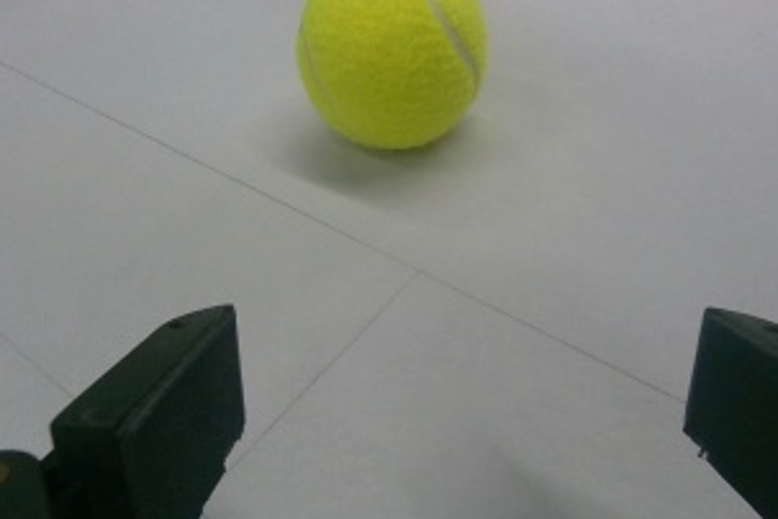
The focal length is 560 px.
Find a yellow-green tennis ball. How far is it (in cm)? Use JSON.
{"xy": [389, 52], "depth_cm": 17.3}
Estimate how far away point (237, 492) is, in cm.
13.6
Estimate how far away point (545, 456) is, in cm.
13.8
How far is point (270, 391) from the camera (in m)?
0.15
